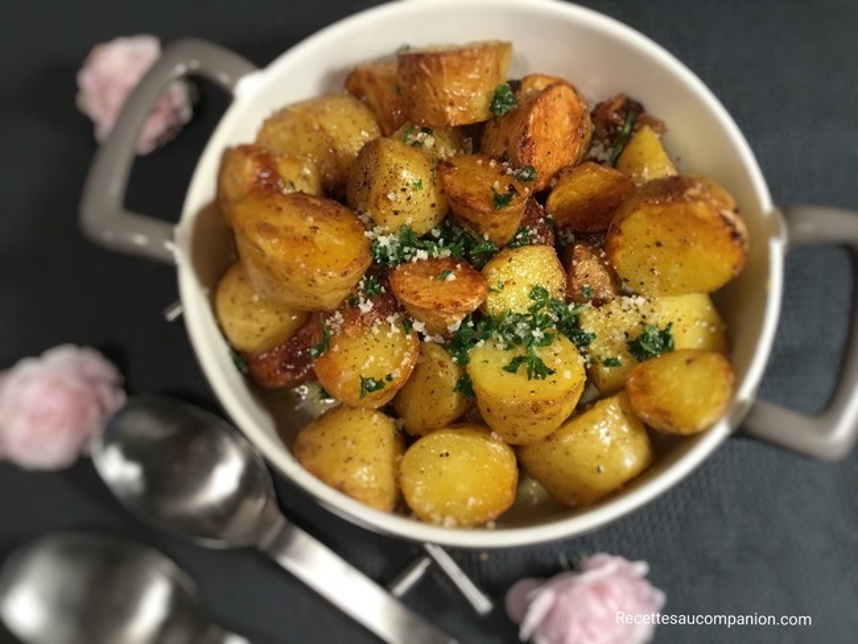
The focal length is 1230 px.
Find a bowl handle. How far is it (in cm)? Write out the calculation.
Pixel: (123, 139)
Edge pixels: (102, 242), (199, 41)
Apparent size = √((199 − 102)² + (242 − 41)²) = 223 px
True size ≈ 7.3 cm
Depth = focal length × true size / apparent size = 1230 × 7.3 / 223 = 40.3 cm
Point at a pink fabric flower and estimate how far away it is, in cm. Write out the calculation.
Pixel: (119, 83)
Edge pixels: (89, 54), (177, 131)
Apparent size = √((177 − 89)² + (131 − 54)²) = 117 px
True size ≈ 4.7 cm
Depth = focal length × true size / apparent size = 1230 × 4.7 / 117 = 49.4 cm
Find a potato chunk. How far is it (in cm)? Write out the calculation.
Pixel: (677, 238)
Edge pixels: (605, 246), (746, 230)
Apparent size = √((746 − 605)² + (246 − 230)²) = 142 px
True size ≈ 4.5 cm
Depth = focal length × true size / apparent size = 1230 × 4.5 / 142 = 39.0 cm
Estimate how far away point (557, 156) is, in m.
0.414
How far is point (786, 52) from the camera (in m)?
0.522
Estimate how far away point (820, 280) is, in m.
0.491
